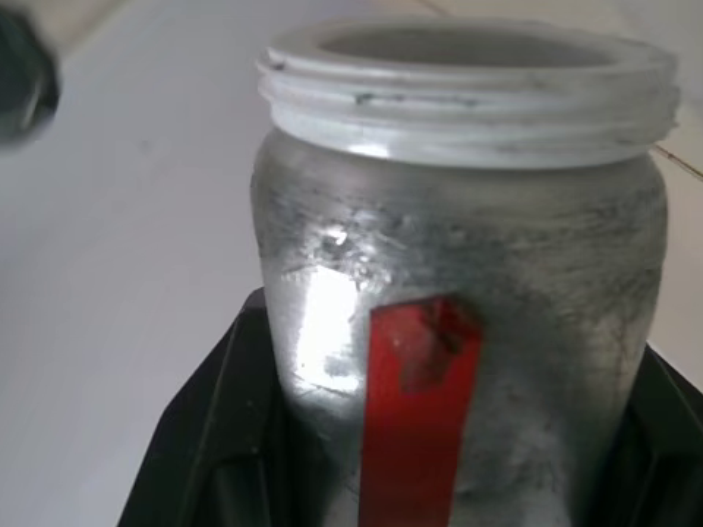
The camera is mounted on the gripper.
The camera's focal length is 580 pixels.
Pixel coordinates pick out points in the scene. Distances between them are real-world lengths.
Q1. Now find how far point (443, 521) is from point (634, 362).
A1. 2.7 centimeters

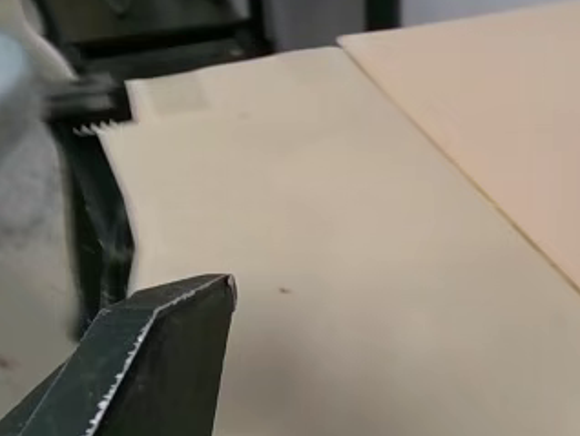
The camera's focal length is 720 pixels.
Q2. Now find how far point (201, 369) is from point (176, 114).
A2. 53.3 centimeters

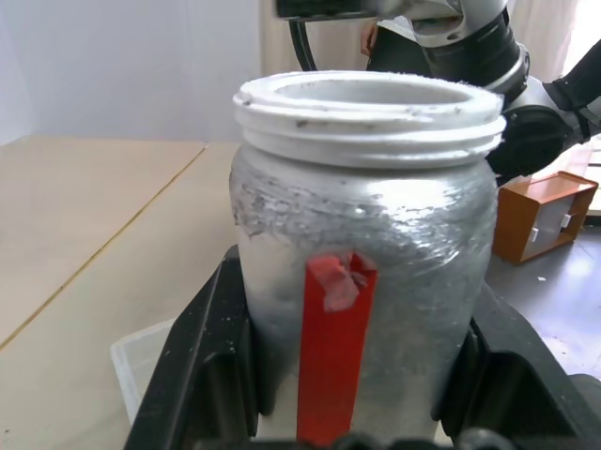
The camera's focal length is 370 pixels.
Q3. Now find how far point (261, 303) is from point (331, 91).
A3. 4.3 centimeters

